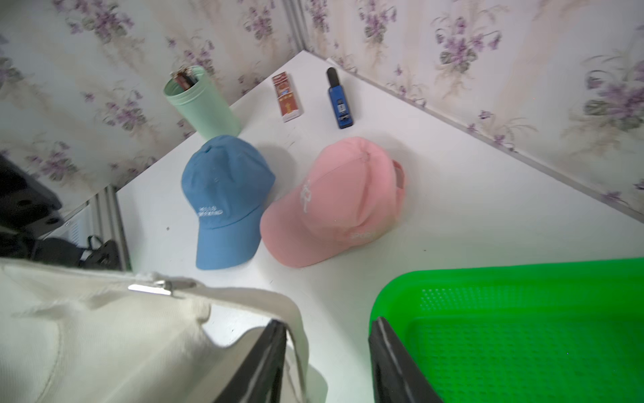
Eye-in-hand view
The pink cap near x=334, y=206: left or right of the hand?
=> Right
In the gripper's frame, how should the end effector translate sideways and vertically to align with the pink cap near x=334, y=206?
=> 14 millimeters right, then 76 millimeters down
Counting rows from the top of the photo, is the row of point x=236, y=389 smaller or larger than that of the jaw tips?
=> Larger
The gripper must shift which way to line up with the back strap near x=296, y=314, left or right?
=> Left
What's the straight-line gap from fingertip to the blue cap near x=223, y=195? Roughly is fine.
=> 374 millimeters
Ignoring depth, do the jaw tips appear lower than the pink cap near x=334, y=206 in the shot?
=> Yes
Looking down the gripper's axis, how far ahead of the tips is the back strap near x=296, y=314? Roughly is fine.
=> 14 millimeters
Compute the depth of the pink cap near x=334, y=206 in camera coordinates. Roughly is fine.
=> 350 millimeters
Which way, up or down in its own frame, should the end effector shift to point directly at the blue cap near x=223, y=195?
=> Down
